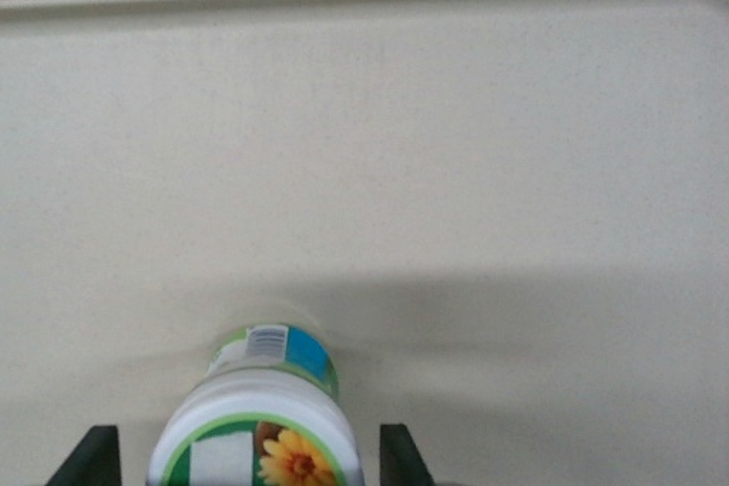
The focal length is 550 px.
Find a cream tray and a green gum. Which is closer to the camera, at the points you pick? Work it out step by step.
Cream tray: pixel (251, 163), depth ~ 20.7 cm
Green gum: pixel (254, 483), depth ~ 13.3 cm
Comparison: 13.3 < 20.7
Closer to the camera: green gum
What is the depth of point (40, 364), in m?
0.22
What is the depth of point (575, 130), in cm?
20.4
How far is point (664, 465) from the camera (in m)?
0.21
